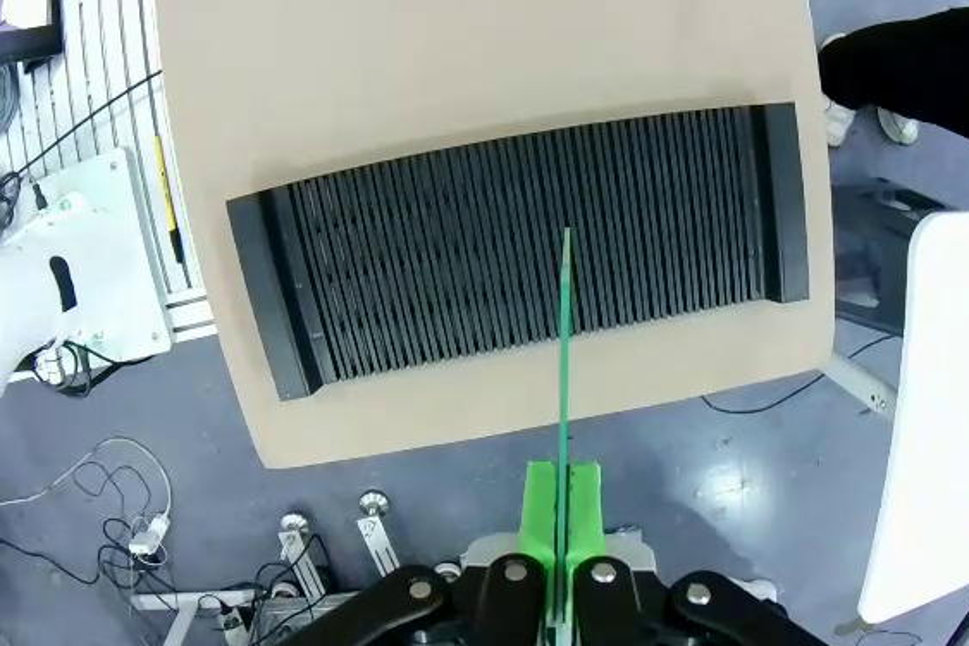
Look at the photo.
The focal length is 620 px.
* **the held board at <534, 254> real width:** 18 cm
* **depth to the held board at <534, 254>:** 52 cm
